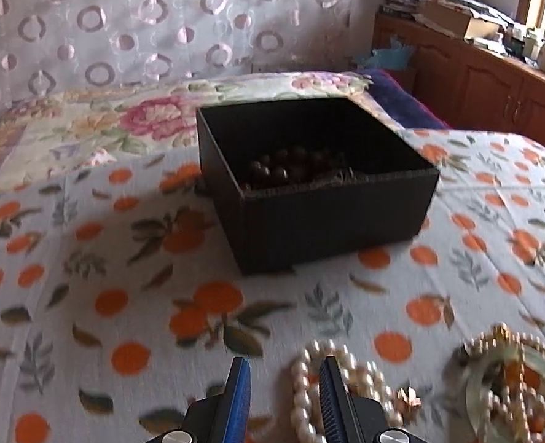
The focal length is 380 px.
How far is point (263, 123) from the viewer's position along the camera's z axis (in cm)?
29.4

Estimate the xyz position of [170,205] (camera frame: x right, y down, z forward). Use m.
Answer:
(-0.075, -0.013, 0.272)

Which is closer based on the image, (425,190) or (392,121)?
(425,190)

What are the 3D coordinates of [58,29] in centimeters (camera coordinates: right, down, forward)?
(-110.2, -103.6, 155.3)

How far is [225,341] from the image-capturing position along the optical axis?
0.605 ft

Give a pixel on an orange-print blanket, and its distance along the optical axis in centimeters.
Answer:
(164, 324), 19.2 centimeters

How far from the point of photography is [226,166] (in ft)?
0.671

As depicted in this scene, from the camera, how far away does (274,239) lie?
20.7 centimetres

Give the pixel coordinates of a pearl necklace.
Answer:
(312, 410)

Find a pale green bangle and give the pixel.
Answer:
(520,410)

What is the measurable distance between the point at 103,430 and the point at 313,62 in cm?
225.6

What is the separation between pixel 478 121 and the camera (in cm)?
150.9

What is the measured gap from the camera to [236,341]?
18.5cm

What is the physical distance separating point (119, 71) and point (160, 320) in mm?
2009

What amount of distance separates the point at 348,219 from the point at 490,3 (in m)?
2.230

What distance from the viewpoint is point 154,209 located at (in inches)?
10.58

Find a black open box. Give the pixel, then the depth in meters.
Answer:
(330, 201), 0.201 meters

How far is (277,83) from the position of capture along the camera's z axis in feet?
4.262

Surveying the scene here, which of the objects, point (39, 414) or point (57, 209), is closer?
point (39, 414)

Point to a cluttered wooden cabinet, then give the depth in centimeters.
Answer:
(533, 96), 118.6 centimeters

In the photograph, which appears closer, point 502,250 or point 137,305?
point 137,305

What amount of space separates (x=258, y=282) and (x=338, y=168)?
4.78 inches
